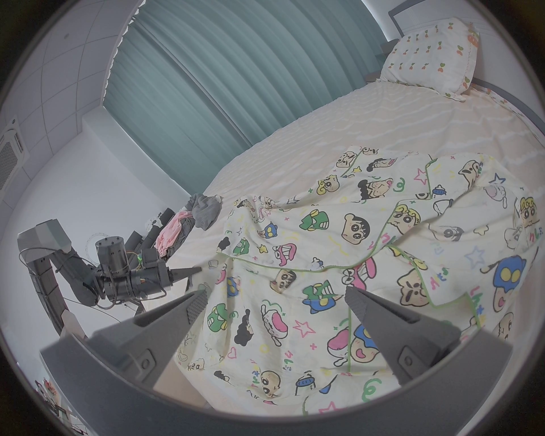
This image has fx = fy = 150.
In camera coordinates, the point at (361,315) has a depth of 6.8 cm.
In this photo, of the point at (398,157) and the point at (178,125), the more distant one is the point at (178,125).
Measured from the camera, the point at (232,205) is 55.8 cm away.
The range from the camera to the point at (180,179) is 222.9 cm.
